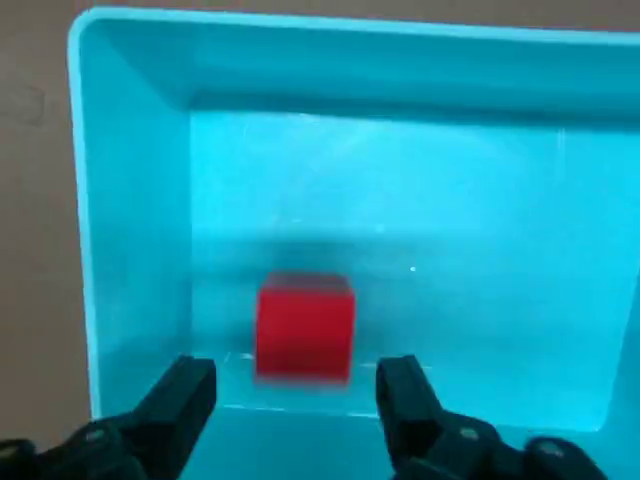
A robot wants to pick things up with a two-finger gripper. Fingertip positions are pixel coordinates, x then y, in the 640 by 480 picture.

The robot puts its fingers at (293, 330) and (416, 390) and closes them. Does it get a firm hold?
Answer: No

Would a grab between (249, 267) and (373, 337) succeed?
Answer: Yes

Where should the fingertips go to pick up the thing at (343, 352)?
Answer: [[246, 315], [368, 319]]

